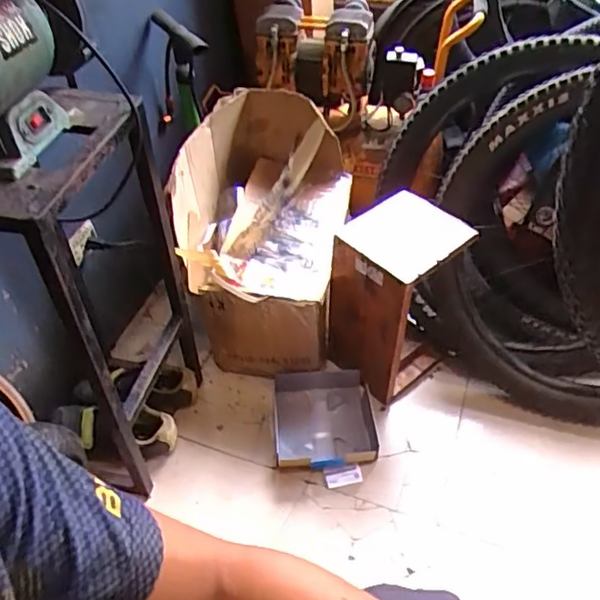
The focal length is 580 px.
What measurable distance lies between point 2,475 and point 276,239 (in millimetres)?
1005

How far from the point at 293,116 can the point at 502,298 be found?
629mm

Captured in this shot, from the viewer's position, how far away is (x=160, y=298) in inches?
60.02

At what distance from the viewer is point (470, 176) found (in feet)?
3.952

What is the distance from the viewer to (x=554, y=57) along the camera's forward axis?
113.8 centimetres

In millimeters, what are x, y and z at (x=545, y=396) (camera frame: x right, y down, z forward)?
(540, 213, 1289)

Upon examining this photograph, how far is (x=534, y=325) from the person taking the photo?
136.7 centimetres

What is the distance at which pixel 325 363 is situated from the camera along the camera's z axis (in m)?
1.347

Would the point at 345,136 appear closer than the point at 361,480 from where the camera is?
No

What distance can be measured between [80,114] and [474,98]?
834 mm

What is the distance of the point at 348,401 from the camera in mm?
1307

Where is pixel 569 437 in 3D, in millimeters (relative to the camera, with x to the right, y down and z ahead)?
(578, 295, 1254)

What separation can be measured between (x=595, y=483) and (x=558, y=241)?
970mm

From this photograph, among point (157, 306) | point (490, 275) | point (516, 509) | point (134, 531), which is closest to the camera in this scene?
point (134, 531)

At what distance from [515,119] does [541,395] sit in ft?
1.946

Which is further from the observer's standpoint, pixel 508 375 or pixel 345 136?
pixel 345 136

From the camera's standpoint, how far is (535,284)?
1286 millimetres

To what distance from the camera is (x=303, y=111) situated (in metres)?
1.253

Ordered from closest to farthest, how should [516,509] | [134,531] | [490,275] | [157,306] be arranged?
[134,531] < [516,509] < [490,275] < [157,306]

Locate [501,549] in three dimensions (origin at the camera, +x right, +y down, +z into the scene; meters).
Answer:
(0.385, 0.478, 1.120)

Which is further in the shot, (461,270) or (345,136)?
(345,136)

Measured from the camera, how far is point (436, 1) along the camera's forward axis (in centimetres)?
143.9

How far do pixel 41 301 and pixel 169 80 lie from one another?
56.2 cm
